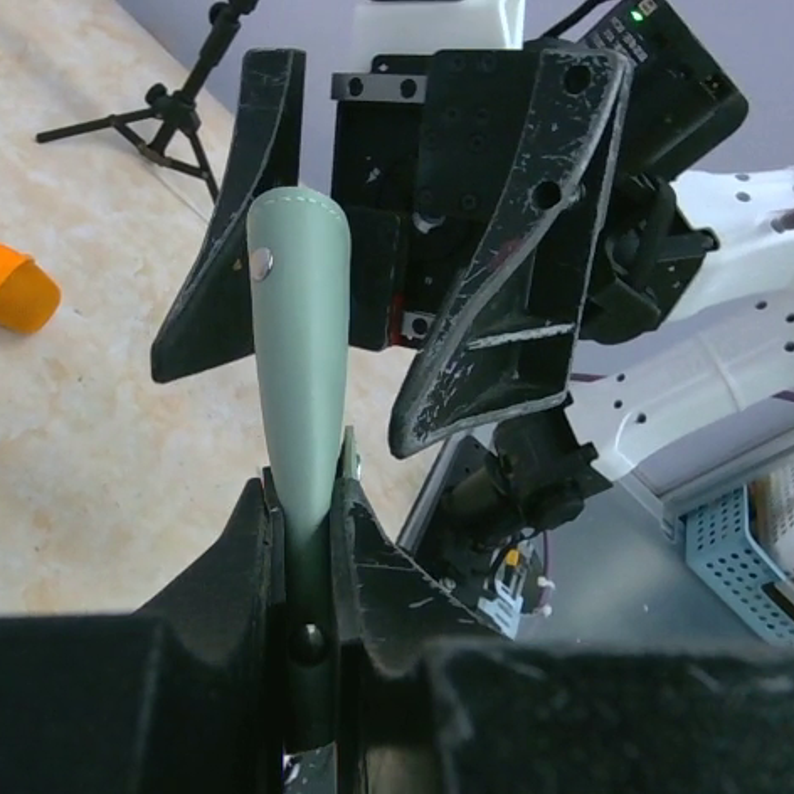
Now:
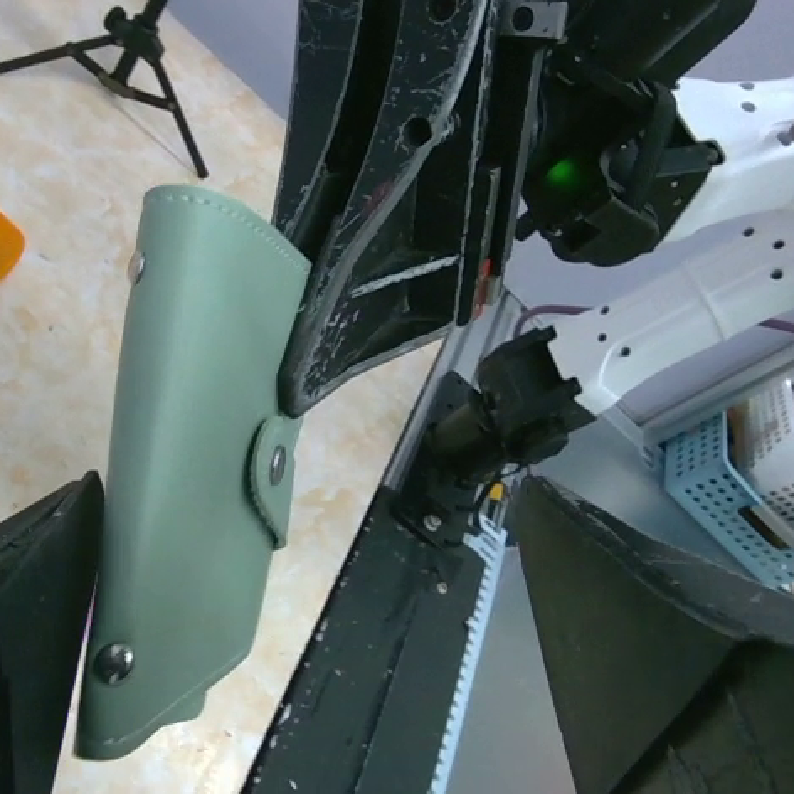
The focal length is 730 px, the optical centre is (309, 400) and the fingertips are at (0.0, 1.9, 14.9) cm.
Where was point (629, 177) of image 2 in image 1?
[633, 261]
